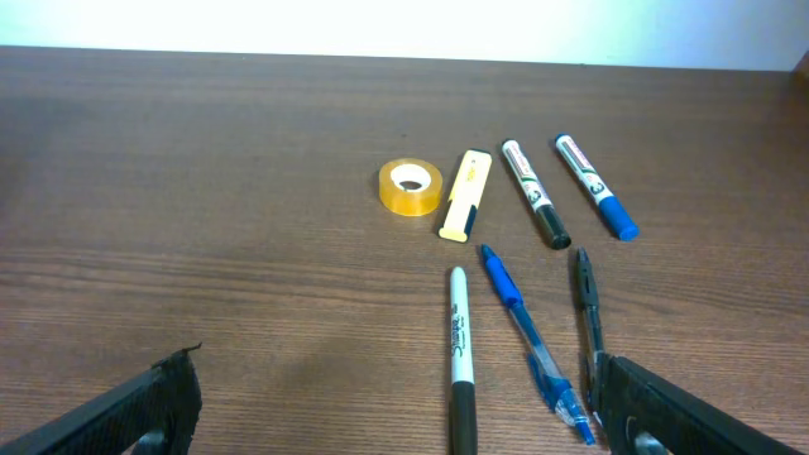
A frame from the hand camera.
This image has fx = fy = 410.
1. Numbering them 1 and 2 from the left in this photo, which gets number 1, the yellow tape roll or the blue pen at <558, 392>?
the yellow tape roll
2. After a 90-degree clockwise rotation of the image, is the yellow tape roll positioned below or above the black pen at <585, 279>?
above
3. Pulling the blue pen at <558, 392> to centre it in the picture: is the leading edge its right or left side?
left
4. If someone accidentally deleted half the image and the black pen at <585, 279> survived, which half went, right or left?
left
